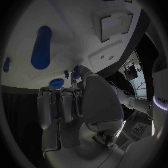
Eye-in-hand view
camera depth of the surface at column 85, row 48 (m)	0.10
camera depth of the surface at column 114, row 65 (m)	0.29
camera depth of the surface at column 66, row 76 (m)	0.15
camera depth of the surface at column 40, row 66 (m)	0.03
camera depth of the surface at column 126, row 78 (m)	1.27
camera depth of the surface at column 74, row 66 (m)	0.14
